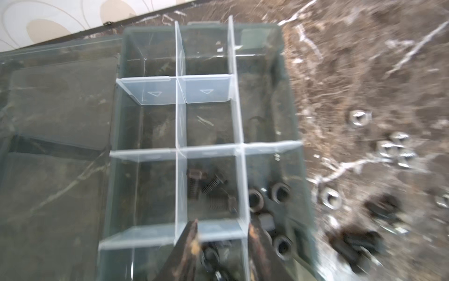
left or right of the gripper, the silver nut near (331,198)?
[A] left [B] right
B
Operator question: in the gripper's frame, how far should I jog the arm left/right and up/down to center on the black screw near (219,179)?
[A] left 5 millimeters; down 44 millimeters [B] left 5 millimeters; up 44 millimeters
A
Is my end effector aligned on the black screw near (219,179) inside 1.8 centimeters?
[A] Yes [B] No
B
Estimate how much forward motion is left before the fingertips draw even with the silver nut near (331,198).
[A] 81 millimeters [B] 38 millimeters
A
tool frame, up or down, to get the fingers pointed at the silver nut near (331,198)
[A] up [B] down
B
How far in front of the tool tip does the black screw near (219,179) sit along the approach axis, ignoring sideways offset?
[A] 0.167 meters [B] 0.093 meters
B
